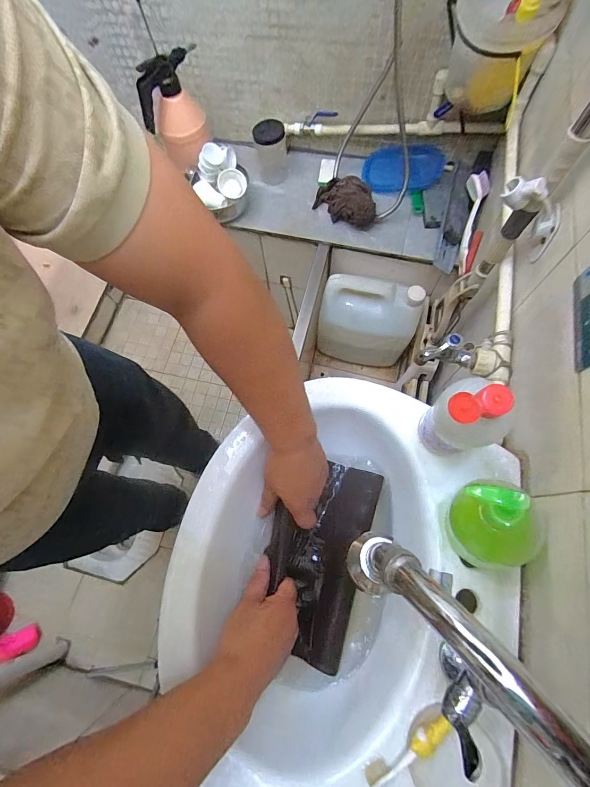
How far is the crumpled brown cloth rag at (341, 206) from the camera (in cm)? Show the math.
Opposite edges: (312, 207), (376, 207)
Real size parallel to the image plane ≈ 16.4 cm
Size in the image = 376 - 312 = 64 px
Focal length ≈ 350 px
Distance = focal length * real size / size in the image = 350 * 16.4 / 64 = 89.7 cm
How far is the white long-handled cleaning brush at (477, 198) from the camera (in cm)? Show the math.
Opposite edges: (477, 173), (467, 272)
Real size parallel to the image plane ≈ 23.7 cm
Size in the image = sqrt((477 - 467)^2 + (272 - 173)^2) = 100 px
Distance = focal length * real size / size in the image = 350 * 23.7 / 100 = 83.0 cm
